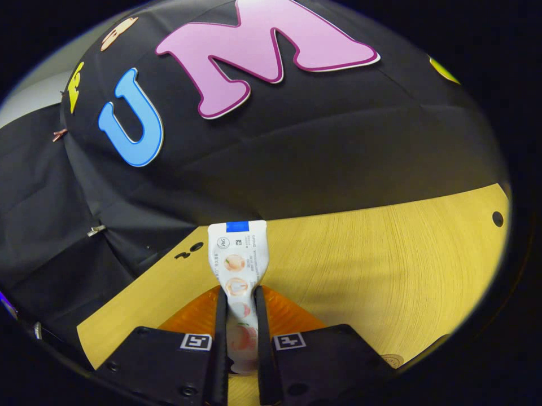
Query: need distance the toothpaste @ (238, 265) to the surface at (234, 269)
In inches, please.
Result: 0.2 inches
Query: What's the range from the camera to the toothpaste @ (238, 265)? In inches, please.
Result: 4.7 inches
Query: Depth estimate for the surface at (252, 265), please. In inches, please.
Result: 4.8 inches
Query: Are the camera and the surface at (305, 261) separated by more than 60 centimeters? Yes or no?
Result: no
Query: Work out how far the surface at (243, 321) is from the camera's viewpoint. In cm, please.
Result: 10.1 centimeters
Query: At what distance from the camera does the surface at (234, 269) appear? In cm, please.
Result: 11.9 centimeters
